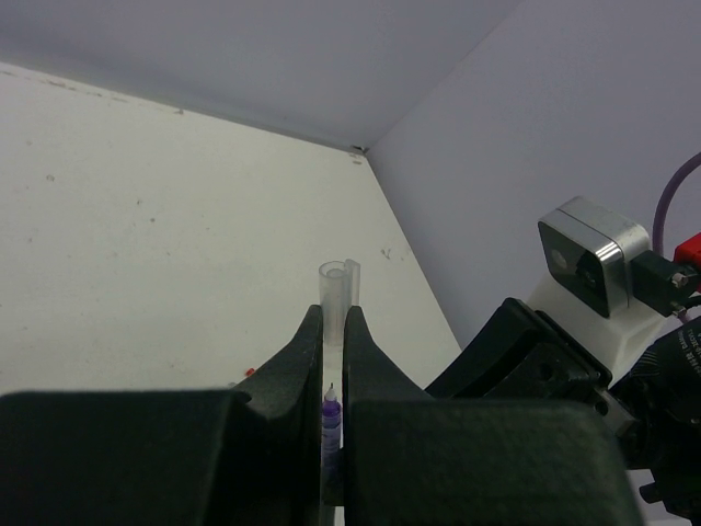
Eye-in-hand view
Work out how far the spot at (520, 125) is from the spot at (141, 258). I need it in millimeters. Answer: Roughly 693 mm.
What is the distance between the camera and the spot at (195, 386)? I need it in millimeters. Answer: Its depth is about 445 mm.
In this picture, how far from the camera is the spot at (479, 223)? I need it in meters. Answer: The spot at (479, 223) sits about 0.861 m away.
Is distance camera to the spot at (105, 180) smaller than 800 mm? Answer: yes
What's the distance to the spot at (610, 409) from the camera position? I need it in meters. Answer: It's roughly 0.172 m from the lens.
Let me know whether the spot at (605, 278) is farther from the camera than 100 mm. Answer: yes
